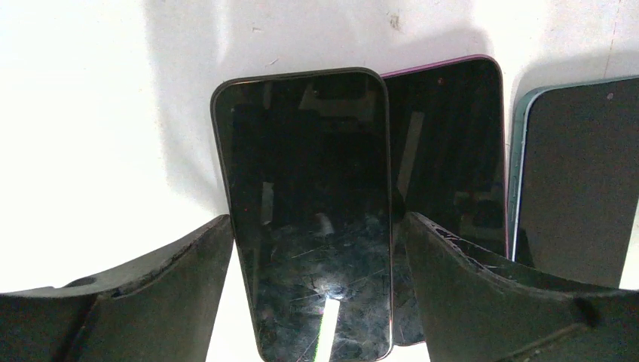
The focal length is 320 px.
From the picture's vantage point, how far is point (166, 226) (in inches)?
5.83

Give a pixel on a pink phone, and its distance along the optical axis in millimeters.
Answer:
(452, 151), 150 millimeters

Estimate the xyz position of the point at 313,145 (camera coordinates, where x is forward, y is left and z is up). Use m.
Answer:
(0.138, 0.003, 0.015)

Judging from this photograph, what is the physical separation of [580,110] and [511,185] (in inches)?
1.81

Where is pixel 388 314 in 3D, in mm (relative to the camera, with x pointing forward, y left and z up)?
(169, -35, -69)

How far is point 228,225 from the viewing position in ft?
0.46

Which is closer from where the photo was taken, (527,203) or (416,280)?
(416,280)

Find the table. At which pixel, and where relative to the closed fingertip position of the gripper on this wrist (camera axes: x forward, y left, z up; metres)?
(90,113), offset (-0.019, 0.092, 0.045)

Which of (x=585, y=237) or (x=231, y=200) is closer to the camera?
(x=231, y=200)

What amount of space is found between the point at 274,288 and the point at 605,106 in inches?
7.17

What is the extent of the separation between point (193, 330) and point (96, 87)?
0.333ft

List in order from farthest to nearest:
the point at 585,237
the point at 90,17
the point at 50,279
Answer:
1. the point at 585,237
2. the point at 50,279
3. the point at 90,17

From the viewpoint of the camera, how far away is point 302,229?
149 millimetres

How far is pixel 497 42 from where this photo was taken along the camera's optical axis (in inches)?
5.76

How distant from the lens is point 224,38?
0.13 meters

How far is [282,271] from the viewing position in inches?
6.09

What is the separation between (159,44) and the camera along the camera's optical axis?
0.13 m

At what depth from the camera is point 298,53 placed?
0.445 ft

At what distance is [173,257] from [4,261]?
10.9cm
